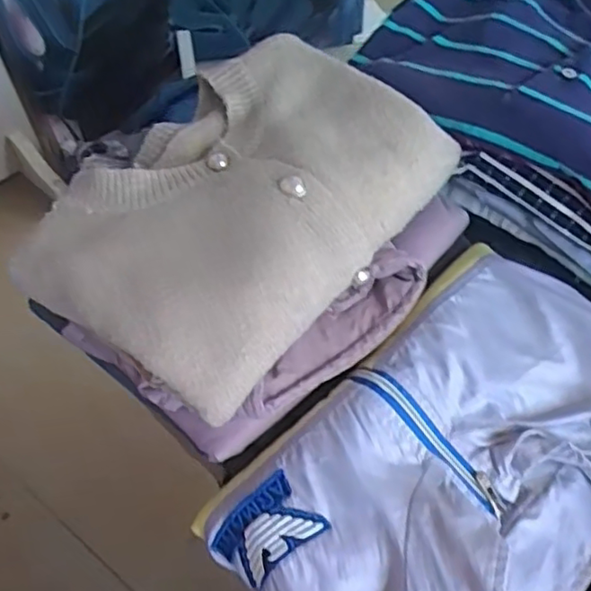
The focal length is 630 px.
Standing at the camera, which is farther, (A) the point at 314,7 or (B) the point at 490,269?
(A) the point at 314,7

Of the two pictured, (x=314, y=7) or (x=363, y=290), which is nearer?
(x=363, y=290)

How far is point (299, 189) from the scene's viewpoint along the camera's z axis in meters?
0.402

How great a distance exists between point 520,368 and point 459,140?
181 millimetres

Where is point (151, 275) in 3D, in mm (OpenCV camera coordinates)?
(-87, -12, 395)

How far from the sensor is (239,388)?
0.368 m

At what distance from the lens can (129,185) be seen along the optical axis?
1.442ft

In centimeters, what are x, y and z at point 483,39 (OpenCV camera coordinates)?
(15.5, -20.9, 52.4)

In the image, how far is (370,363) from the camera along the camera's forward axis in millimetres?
437

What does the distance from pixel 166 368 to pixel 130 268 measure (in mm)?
73

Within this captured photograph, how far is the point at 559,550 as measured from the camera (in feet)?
1.276

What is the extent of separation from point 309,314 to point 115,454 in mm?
682

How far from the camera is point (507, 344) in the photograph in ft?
1.439

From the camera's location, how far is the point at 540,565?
38.0 cm

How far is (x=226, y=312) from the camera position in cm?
37.5

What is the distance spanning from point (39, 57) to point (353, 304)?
912mm

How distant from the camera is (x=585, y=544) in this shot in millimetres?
393

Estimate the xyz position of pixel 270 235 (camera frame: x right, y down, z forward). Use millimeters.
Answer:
(-14, -36, 393)

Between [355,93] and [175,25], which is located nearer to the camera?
[355,93]

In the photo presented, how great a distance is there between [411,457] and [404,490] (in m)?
0.025

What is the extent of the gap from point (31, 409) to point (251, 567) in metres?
0.753

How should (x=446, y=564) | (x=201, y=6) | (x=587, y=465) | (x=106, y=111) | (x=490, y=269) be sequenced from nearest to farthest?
(x=446, y=564), (x=587, y=465), (x=490, y=269), (x=106, y=111), (x=201, y=6)

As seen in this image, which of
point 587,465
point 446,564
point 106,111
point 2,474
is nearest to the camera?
point 446,564
